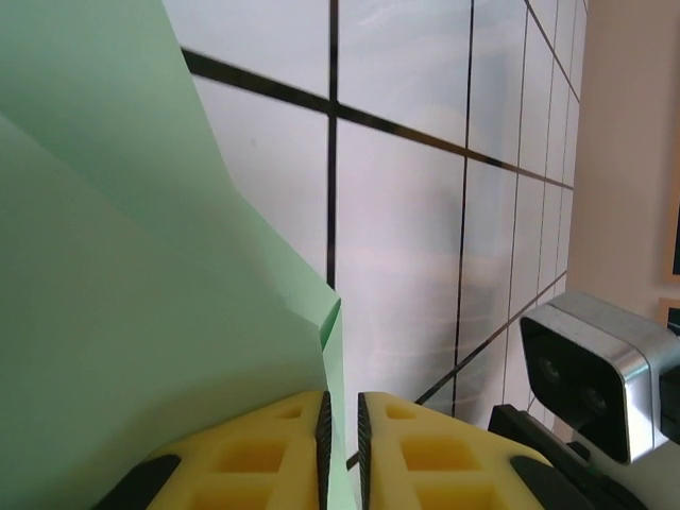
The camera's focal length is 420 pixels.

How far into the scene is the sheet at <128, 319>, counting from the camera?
61 millimeters
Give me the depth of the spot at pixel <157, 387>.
65 millimeters
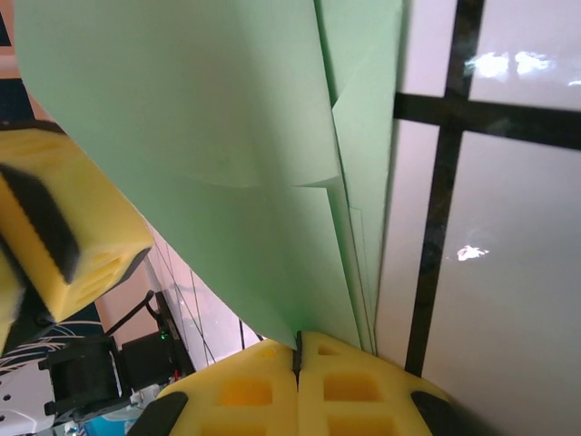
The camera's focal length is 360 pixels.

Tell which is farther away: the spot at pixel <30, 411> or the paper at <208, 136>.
The spot at pixel <30, 411>
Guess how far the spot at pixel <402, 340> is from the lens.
70 millimeters
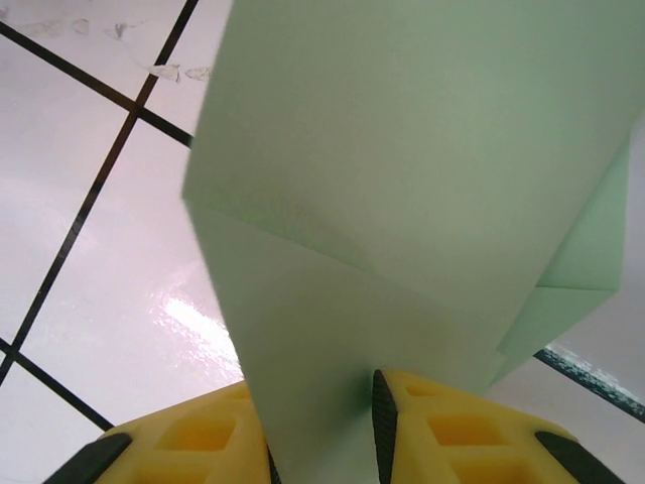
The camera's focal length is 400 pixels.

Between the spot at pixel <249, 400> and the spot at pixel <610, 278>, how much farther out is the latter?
35 millimeters
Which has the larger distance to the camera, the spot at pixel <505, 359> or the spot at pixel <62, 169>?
The spot at pixel <62, 169>
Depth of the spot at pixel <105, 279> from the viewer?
138 millimeters
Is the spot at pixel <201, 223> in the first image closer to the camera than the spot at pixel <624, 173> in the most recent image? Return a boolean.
True
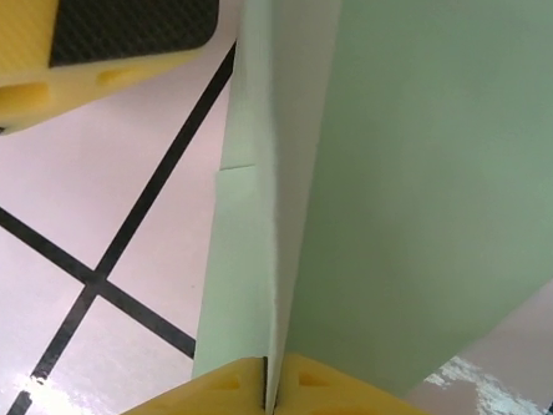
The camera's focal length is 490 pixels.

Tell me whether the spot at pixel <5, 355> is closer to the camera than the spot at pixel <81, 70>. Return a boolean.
False
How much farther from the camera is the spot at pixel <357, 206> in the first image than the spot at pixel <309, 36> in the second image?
54 millimeters
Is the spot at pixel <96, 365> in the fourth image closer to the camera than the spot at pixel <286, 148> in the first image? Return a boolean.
False
